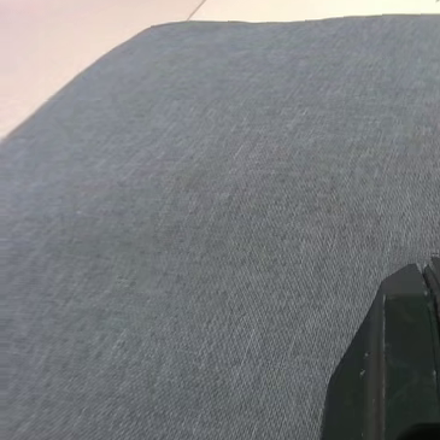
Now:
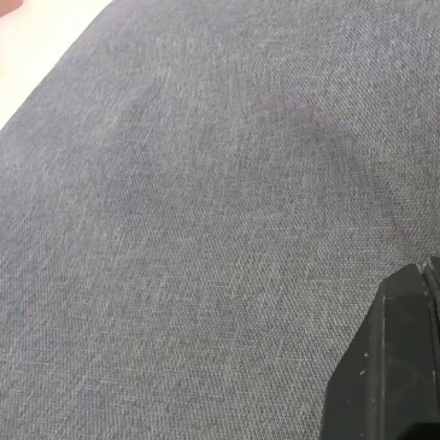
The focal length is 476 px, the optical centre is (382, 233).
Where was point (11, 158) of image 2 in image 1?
out of view
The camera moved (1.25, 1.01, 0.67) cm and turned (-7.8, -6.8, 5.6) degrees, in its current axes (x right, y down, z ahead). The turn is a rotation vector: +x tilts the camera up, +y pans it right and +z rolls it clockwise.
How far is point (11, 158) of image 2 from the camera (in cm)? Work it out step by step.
Match in image 1: out of view, so can't triangulate
Estimated depth ≈ 15.2 cm
